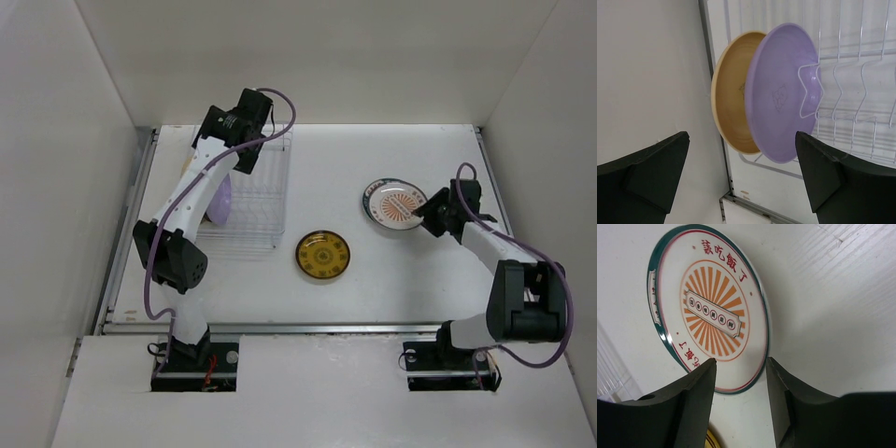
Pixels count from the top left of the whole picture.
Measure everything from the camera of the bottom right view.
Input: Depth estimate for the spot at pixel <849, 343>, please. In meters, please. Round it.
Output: 0.16 m.
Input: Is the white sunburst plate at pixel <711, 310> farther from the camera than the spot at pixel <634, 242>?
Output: No.
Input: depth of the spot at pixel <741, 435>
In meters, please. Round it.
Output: 0.28 m.
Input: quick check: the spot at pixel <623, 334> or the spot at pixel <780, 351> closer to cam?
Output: The spot at pixel <780, 351>.
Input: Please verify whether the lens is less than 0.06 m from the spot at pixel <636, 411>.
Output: Yes.
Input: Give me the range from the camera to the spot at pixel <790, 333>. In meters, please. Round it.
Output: 0.18 m.
